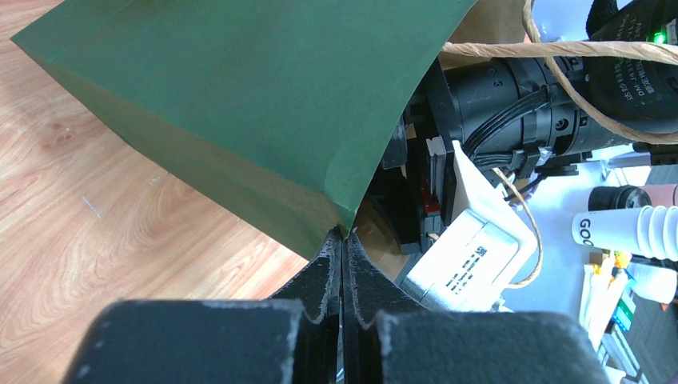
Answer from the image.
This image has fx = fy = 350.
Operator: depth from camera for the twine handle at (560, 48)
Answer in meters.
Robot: About 0.146 meters
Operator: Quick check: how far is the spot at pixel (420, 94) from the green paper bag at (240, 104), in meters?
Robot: About 0.082 meters
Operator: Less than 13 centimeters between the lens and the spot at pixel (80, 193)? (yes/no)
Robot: No
